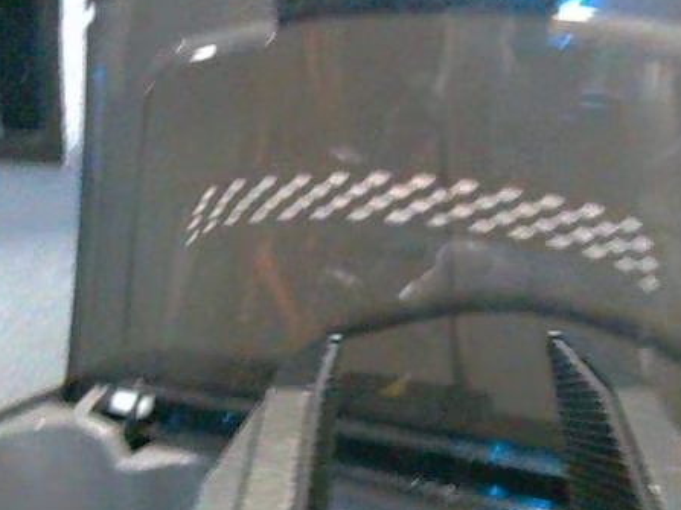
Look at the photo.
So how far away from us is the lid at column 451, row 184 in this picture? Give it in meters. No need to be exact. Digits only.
0.33
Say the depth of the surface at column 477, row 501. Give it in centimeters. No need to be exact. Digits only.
31
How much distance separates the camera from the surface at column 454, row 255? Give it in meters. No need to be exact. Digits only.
0.34
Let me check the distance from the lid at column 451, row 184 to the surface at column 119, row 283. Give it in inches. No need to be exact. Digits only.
9
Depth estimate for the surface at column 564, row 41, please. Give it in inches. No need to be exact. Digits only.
12
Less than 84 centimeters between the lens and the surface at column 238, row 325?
Yes
